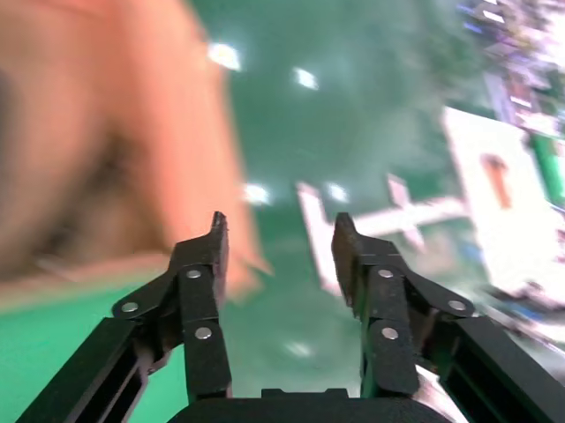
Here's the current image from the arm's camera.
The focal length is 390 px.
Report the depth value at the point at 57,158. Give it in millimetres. 274 mm
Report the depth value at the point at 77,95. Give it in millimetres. 295 mm
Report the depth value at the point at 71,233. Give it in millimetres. 270 mm
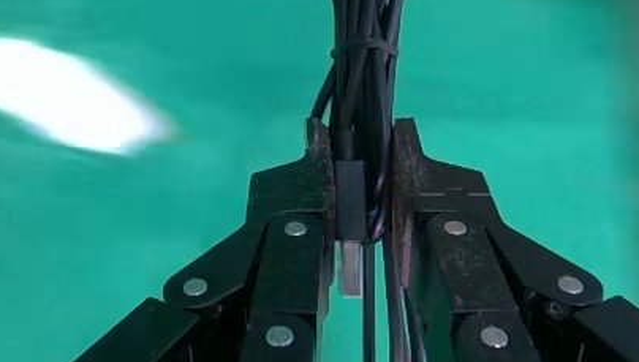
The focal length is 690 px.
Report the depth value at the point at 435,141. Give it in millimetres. 326 mm
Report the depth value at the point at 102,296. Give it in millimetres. 253 mm
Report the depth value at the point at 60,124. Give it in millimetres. 251 mm
